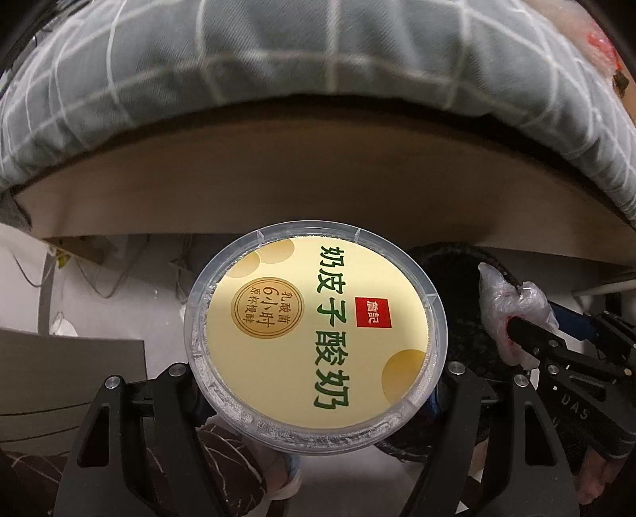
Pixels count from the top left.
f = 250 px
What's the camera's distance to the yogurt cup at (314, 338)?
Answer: 69 mm
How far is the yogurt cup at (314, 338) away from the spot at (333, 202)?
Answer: 137 mm
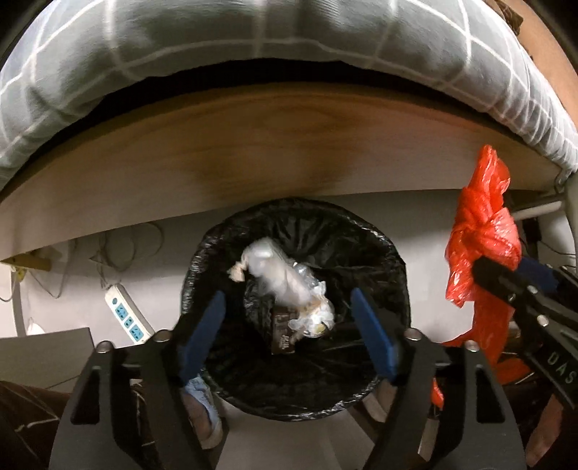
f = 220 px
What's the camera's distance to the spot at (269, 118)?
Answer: 120 mm
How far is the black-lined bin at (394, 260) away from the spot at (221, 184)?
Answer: 213 mm
